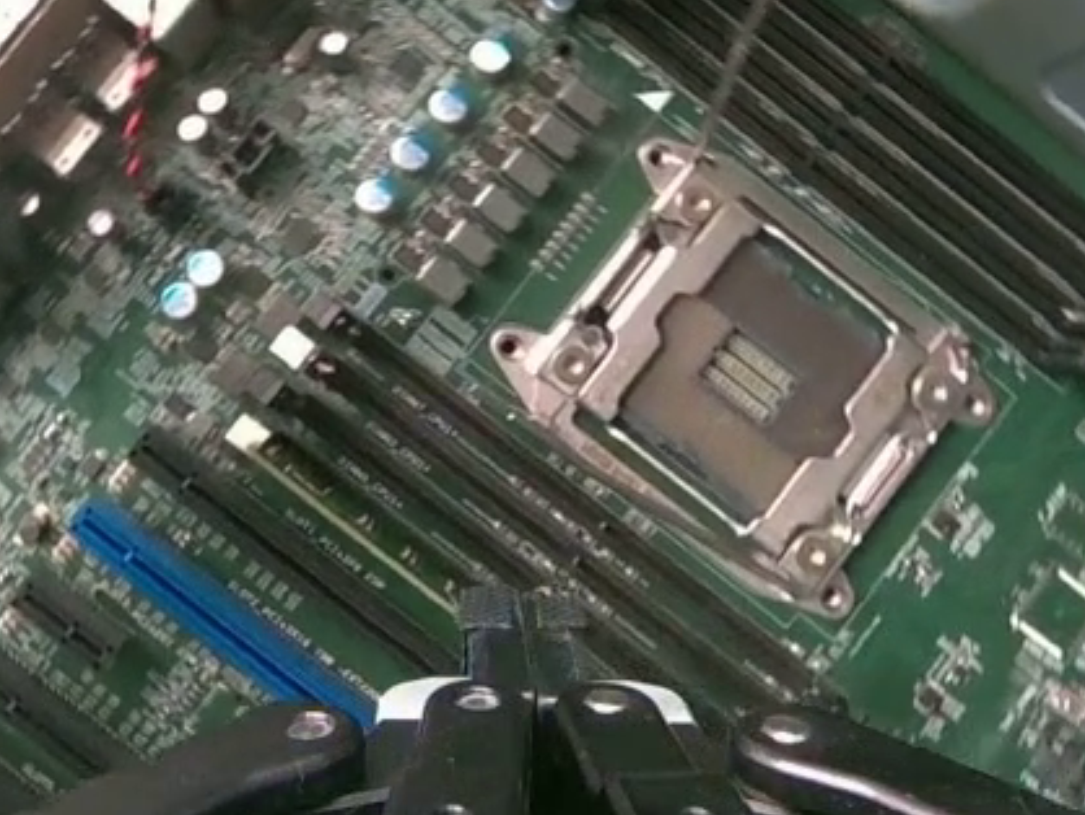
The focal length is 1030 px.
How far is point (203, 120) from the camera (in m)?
0.225
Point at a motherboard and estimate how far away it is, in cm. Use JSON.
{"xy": [434, 315], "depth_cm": 23.5}
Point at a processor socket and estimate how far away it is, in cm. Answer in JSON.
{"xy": [756, 388], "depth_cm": 23.4}
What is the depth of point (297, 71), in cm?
23.5
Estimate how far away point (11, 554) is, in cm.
23.0
